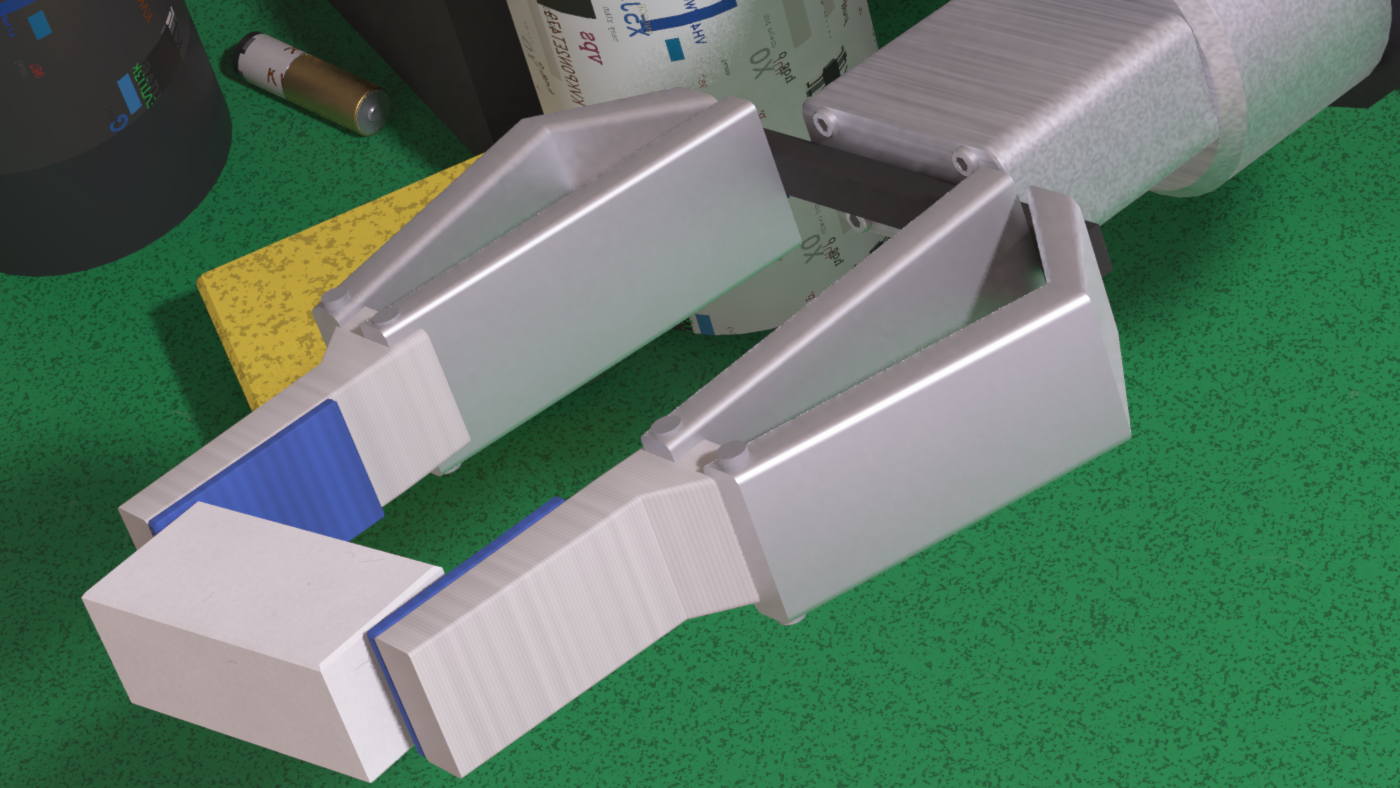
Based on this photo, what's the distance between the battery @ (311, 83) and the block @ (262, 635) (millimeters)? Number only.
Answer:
560
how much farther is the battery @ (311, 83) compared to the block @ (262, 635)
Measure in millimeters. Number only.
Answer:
545
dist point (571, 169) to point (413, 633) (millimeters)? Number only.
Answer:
140
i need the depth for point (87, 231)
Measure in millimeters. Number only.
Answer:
1074
